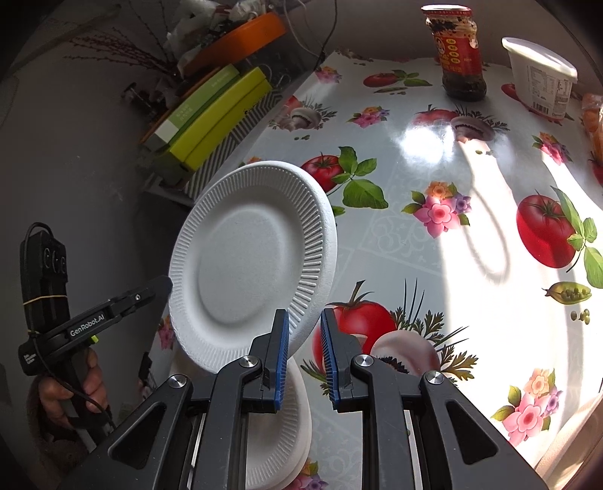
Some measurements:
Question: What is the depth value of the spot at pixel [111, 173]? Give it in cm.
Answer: around 67.5 cm

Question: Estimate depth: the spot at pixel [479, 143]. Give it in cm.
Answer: around 16.4 cm

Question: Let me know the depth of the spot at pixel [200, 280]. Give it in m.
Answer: around 0.196 m

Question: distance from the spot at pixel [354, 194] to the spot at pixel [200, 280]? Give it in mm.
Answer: around 166 mm

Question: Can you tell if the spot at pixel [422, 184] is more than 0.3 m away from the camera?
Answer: no

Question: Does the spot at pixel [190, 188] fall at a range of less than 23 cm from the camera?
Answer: no

